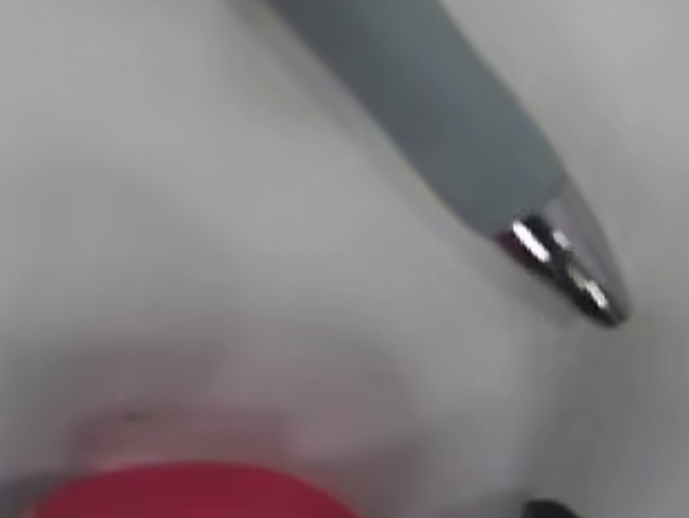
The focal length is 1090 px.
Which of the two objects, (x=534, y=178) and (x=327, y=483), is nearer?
(x=534, y=178)

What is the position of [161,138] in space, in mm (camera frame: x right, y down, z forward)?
(-18, -12, 107)

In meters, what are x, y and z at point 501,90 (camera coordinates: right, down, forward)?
(0.014, -0.015, 0.101)

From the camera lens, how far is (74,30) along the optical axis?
0.339 feet

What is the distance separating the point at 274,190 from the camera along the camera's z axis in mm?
109

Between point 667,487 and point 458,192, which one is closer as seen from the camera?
point 458,192

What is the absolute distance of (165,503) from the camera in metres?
0.108

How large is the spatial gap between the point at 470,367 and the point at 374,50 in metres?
0.038

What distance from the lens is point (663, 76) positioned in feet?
0.353

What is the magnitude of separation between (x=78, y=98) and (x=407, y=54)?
3.3 cm

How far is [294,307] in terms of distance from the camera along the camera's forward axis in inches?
4.48

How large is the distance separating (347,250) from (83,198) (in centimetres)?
2.7

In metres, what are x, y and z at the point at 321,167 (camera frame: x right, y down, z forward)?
(-0.002, -0.009, 0.109)

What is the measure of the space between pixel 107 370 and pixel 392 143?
0.040 m

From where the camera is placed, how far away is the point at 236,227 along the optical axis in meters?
0.111

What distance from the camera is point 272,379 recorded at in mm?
117

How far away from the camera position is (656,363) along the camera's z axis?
0.118m

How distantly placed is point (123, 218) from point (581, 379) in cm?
5.1

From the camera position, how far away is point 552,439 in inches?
4.74

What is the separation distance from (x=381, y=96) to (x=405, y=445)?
0.136 feet

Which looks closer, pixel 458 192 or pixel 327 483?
pixel 458 192
